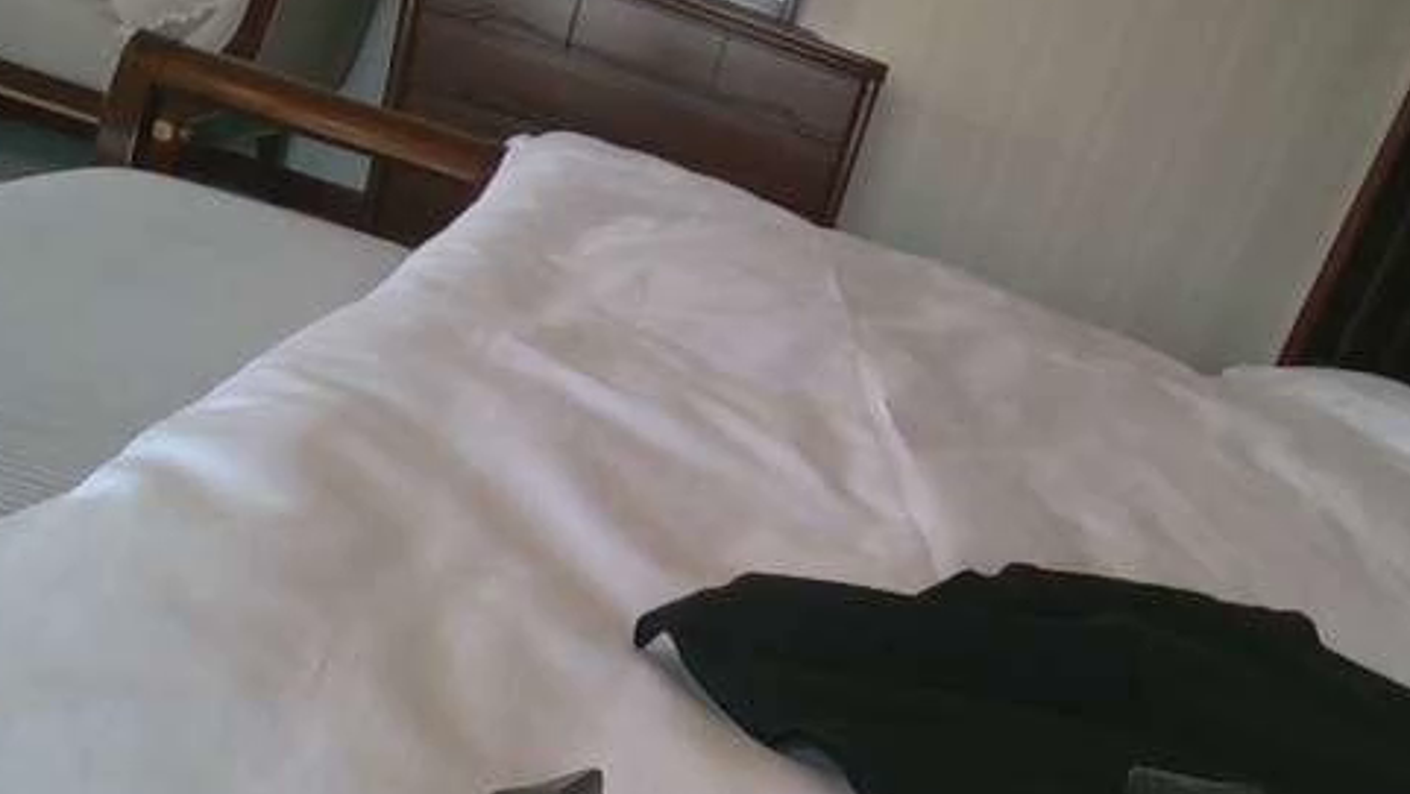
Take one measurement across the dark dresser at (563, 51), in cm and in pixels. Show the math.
Real size ≈ 111.6 cm
Edge pixels: (404, 3), (859, 141)
Size in the image = sqrt((859 - 404)^2 + (141 - 3)^2) = 475 px
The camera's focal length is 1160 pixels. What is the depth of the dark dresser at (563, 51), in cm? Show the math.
Depth = focal length * real size / size in the image = 1160 * 111.6 / 475 = 272.5 cm
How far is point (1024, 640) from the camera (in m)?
0.371
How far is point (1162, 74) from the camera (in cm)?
332.2
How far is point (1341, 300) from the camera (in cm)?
348.3
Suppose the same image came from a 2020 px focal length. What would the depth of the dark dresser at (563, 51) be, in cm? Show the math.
Depth = focal length * real size / size in the image = 2020 * 111.6 / 475 = 474.6 cm
